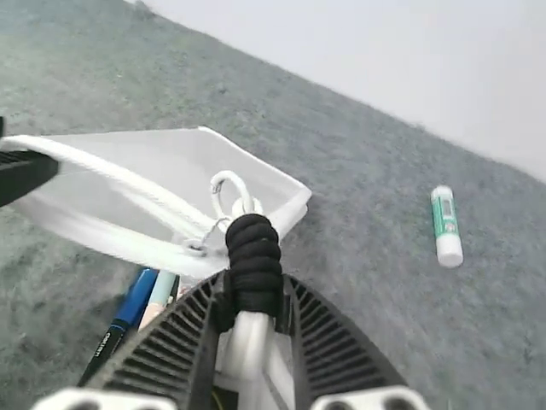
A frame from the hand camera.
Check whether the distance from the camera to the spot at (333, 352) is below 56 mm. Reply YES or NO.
NO
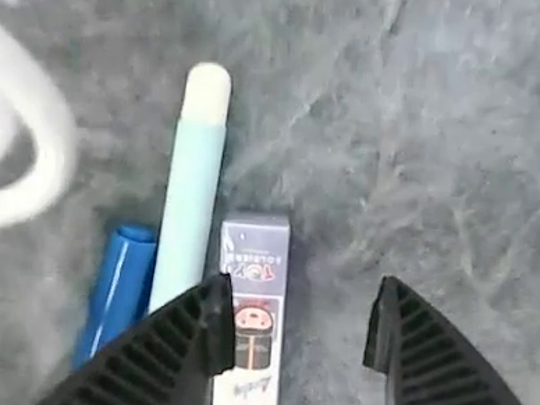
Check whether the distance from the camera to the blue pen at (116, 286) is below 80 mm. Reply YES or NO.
NO
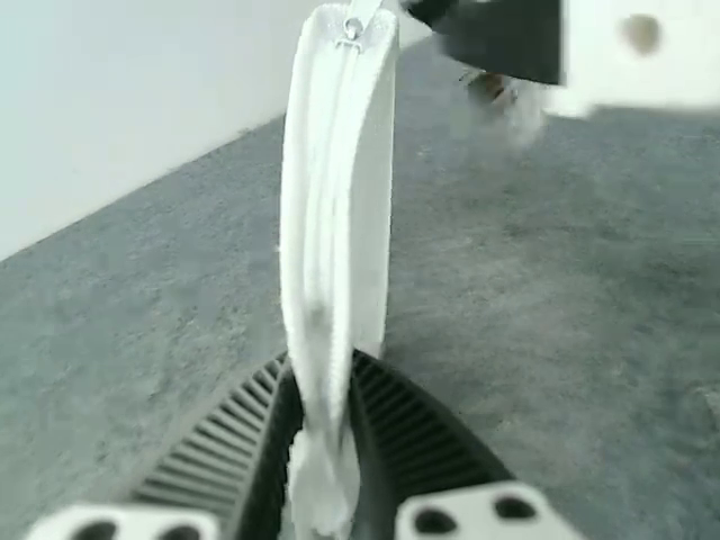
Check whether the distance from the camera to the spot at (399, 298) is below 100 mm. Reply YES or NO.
NO
